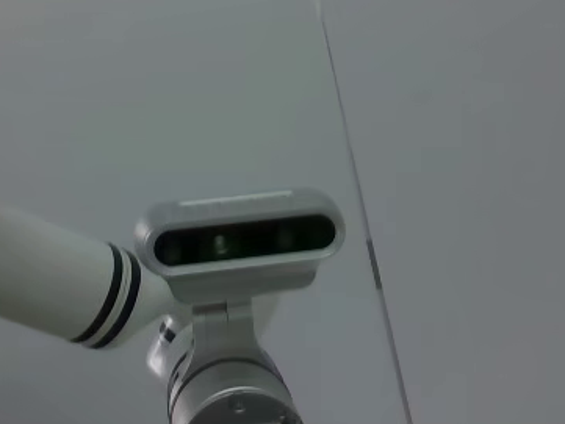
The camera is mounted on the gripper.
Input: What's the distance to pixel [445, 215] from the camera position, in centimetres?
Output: It's roughly 81.2 cm from the lens.
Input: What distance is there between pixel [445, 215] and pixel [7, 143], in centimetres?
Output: It's about 37.8 cm.
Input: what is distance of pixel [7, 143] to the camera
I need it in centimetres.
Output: Estimated at 80.1 cm.
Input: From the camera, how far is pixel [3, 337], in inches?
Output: About 31.7 in from the camera.
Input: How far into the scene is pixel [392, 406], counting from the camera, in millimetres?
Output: Looks like 815 mm.
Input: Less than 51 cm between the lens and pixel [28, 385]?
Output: nope
